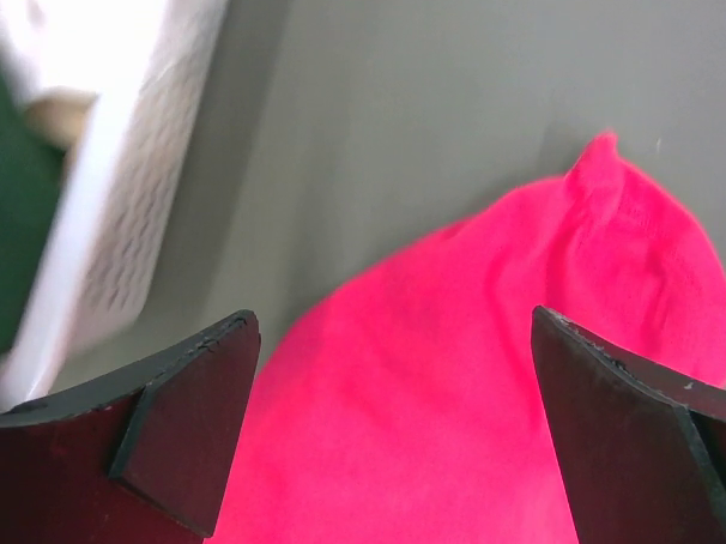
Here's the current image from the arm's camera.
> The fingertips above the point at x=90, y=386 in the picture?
yes
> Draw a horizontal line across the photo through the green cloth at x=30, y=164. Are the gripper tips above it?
no
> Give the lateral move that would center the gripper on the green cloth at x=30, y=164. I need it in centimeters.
12.2 centimeters to the left
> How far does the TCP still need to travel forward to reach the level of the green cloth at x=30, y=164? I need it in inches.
1.6 inches
